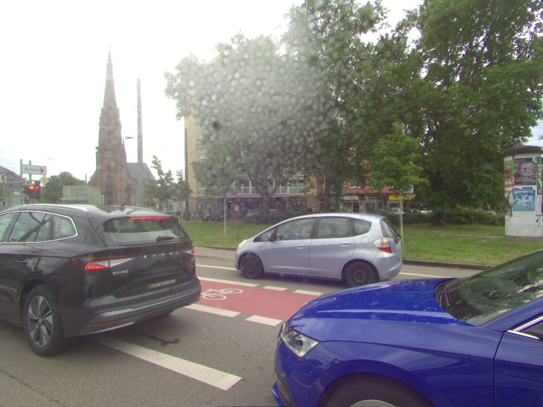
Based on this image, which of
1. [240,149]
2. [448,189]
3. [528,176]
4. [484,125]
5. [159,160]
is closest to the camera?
[528,176]

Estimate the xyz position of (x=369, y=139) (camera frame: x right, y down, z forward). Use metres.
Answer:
(6.65, -4.15, 23.11)

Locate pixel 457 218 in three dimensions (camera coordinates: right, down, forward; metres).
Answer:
(16.29, 1.25, 30.15)

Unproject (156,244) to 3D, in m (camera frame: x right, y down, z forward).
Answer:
(-1.32, 0.45, 3.73)

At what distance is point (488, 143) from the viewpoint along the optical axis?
23684 millimetres

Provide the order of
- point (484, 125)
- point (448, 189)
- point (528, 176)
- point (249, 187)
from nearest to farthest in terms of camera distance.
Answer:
point (528, 176) < point (484, 125) < point (448, 189) < point (249, 187)

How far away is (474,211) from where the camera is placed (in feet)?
87.3

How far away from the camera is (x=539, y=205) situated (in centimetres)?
1534

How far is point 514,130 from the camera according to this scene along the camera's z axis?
2332 centimetres

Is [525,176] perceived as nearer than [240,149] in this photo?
Yes

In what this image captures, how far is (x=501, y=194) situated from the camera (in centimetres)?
2262

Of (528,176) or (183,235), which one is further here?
(528,176)

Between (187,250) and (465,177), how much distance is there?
87.8 ft

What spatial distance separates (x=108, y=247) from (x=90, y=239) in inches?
10.6

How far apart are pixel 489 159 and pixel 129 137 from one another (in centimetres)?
2545

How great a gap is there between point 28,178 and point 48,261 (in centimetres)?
5385

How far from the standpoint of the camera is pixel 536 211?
15.3 metres

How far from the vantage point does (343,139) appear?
25955 millimetres

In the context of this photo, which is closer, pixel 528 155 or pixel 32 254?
pixel 32 254

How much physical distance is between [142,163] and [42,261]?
2042 cm

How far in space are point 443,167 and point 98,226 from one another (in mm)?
28839

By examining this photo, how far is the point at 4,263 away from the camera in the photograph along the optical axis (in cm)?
394

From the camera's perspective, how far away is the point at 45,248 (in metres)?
3.51
